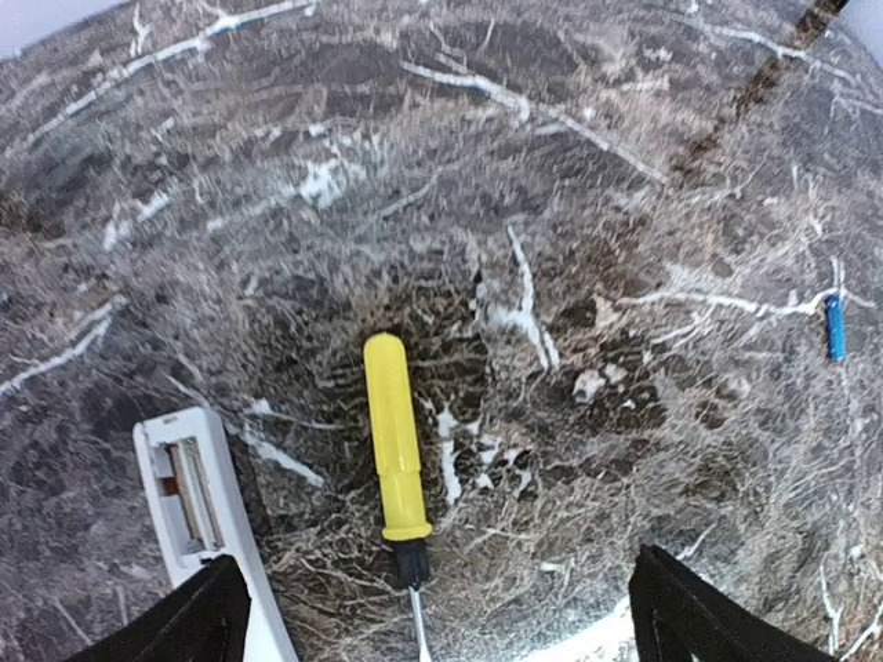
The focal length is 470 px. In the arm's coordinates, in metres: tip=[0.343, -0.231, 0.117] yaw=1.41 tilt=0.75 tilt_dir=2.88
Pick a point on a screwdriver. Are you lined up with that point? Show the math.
Screwdriver: at (393, 430)
Where the gripper would land, going straight down: (420, 542)
Error right in the image ~ -0.010 m
Error up in the image ~ 0.043 m
Image right, in the arm's axes = (cos(yaw), sin(yaw)) = (cos(1.41), sin(1.41)) = (0.160, 0.987)
Image up, in the arm's axes = (-sin(yaw), cos(yaw)) = (-0.987, 0.160)
Move = error right * image right + error up * image up = -0.010 * (0.160, 0.987) + 0.043 * (-0.987, 0.160) = (-0.044, -0.003) m
Target = tip + move = (0.343, -0.231) + (-0.044, -0.003) = (0.299, -0.234) m
Length of the move = sqrt((-0.044)**2 + (-0.003)**2) = 0.044 m
Lined up (within 0.02 m)? 0.044 >= 0.02, so no
